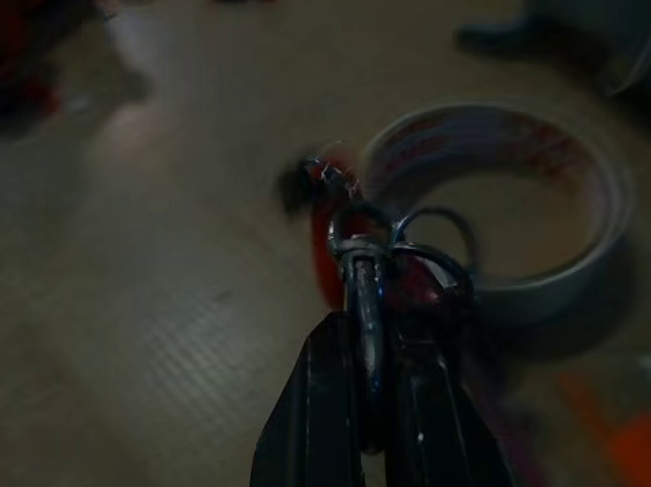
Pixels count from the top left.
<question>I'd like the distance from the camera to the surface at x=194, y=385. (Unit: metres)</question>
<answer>I'd say 0.165 m.</answer>
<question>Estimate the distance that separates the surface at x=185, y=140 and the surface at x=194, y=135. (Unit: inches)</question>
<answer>Estimated: 0.2 in.</answer>
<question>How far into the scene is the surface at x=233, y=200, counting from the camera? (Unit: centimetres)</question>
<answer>Close to 21.5 cm.</answer>
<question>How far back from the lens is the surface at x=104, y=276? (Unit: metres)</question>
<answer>It's 0.198 m away.</answer>
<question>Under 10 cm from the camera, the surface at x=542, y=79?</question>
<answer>no</answer>
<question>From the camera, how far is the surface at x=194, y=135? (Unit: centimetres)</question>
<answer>Estimated at 24.2 cm.</answer>
